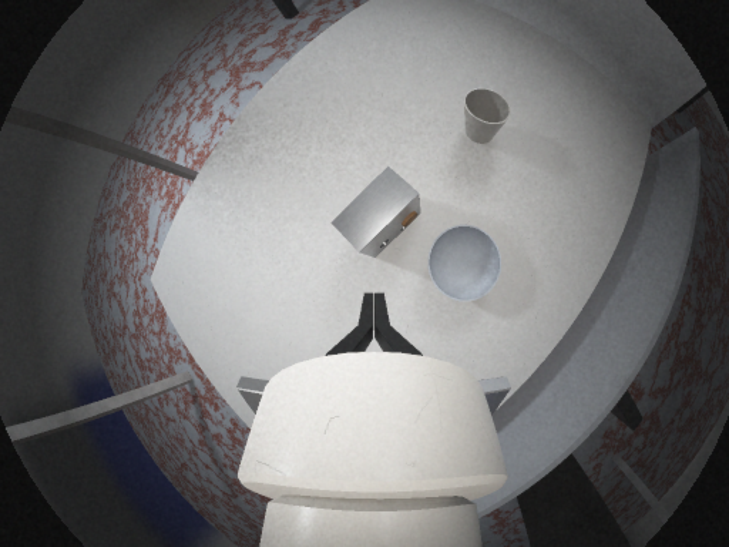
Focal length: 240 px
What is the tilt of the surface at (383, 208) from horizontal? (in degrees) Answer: around 0°
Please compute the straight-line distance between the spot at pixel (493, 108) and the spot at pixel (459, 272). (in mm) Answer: around 329 millimetres
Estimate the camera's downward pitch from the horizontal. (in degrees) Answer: around 76°
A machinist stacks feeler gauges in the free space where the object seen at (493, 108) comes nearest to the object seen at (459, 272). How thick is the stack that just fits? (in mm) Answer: around 179 millimetres
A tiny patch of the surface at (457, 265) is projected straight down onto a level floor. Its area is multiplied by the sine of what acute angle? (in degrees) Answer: around 90°
